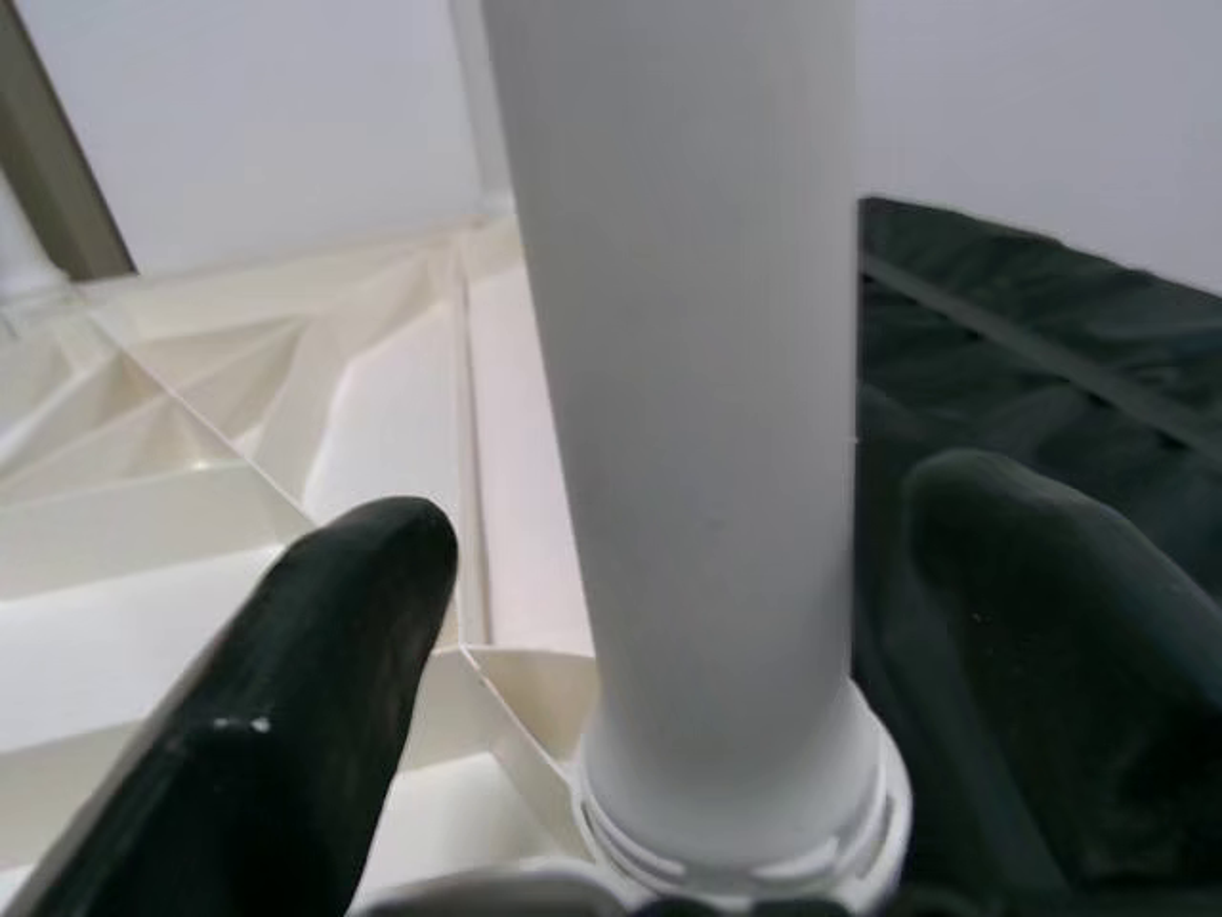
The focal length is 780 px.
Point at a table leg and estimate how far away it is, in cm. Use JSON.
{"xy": [688, 383], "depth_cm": 7.1}
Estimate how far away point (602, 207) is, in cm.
6.5
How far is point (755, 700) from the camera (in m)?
0.08
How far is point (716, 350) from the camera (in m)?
0.07
